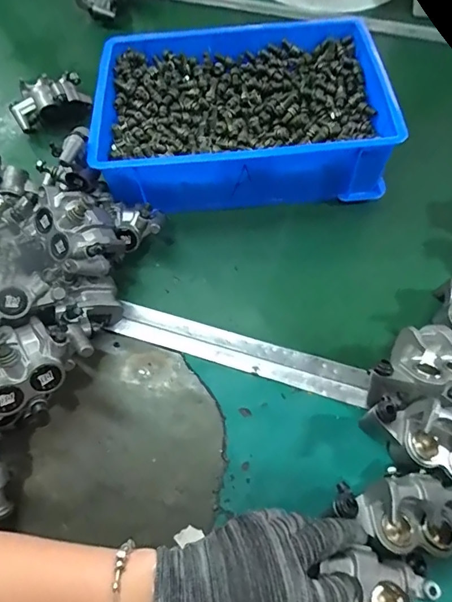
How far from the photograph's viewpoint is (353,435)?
398 mm

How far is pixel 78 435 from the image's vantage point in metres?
0.400

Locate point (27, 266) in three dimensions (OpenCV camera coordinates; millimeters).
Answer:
(-195, -34, 420)

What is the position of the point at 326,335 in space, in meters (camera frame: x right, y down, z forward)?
(0.109, 0.037, 0.461)

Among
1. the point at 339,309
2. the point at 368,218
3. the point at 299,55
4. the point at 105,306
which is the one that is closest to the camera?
the point at 105,306

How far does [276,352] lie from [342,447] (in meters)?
0.110

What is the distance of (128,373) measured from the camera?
1.418 feet

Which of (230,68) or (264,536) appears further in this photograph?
(230,68)

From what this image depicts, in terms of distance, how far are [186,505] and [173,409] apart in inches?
3.40

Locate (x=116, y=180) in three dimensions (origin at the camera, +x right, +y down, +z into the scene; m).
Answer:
(-0.127, -0.139, 0.494)

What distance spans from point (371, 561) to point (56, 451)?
27.7 centimetres

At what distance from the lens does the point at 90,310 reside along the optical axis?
1.368 ft

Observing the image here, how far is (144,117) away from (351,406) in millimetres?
434

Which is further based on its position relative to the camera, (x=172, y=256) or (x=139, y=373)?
(x=172, y=256)

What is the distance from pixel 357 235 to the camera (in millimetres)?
519

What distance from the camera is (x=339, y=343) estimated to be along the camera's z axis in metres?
0.455

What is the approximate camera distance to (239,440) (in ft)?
1.310

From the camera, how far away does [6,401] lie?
0.345 meters

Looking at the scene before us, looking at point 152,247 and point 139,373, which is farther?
point 152,247

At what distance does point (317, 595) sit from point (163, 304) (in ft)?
1.020

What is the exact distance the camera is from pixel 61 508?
0.373m

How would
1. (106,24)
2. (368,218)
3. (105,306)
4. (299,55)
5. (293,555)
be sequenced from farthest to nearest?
(106,24)
(299,55)
(368,218)
(105,306)
(293,555)

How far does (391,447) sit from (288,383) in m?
0.108
